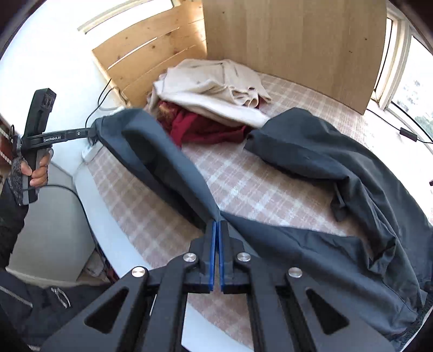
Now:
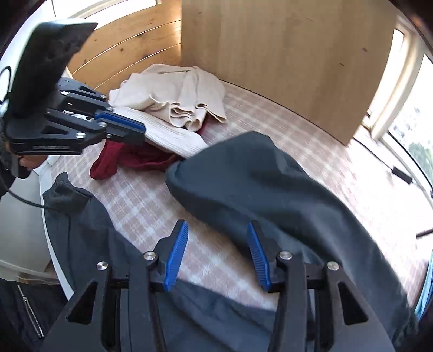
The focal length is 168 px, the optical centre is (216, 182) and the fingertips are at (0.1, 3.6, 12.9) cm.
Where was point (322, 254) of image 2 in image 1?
[367, 187]
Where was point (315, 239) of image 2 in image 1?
[361, 175]
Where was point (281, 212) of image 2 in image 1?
[337, 156]
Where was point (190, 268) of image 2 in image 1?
[278, 215]
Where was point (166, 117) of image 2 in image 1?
[228, 97]
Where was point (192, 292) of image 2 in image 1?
[288, 233]
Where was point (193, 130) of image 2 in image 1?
[252, 107]
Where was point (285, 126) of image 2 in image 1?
[316, 103]
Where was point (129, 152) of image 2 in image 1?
[194, 131]
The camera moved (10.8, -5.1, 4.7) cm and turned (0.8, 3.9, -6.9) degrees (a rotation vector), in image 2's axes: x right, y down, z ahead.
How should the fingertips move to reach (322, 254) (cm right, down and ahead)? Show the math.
Same point in image 1: (367, 187)
Lens distortion: too large to triangulate
Depth ≈ 18.2 cm
Right of the camera ≈ 14.7 cm
Down from the camera ≈ 10.0 cm
From the fingertips = (right, down, depth) - fingertips = (14.7, 10.0, 18.2) - (0.1, 3.6, 12.9) = (14.6, 6.4, 5.3) cm
If I closed now, would that point be between the fingertips? no
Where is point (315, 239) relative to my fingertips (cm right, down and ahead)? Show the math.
Same point in image 1: (361, 175)
Lens distortion: too large to triangulate
Depth ≈ 18.8 cm
Right of the camera ≈ 13.4 cm
Down from the camera ≈ 7.7 cm
From the fingertips = (right, down, depth) - fingertips = (13.4, 7.7, 18.8) - (0.1, 3.6, 12.9) = (13.3, 4.1, 5.9) cm
If I closed now, would that point be between the fingertips? no
